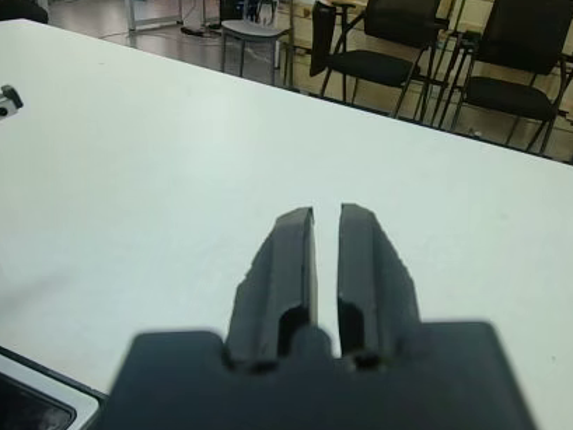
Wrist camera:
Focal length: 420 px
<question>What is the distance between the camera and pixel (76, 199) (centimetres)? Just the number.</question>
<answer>36.6</answer>
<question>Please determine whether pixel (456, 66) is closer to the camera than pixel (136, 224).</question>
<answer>nope</answer>
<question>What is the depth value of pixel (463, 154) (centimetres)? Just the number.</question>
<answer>53.9</answer>
